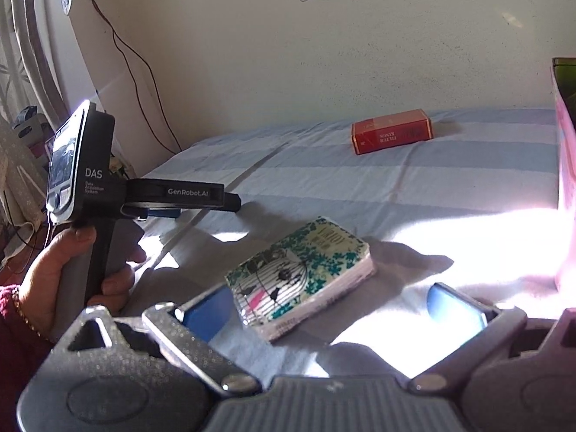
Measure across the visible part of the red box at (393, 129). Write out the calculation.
Physical size ~ 8.7 cm
Endpoints: (351, 139), (431, 122)
Size in the image = sqrt((431 - 351)**2 + (139 - 122)**2) = 82 px
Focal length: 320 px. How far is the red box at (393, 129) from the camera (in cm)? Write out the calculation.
Depth = focal length * physical size / size in the image = 320 * 8.7 / 82 = 34.0 cm
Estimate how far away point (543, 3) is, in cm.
26.8
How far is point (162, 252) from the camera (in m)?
0.29
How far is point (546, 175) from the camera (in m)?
0.21
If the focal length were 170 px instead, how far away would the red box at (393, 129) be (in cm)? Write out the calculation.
Depth = focal length * physical size / size in the image = 170 * 8.7 / 82 = 18.0 cm
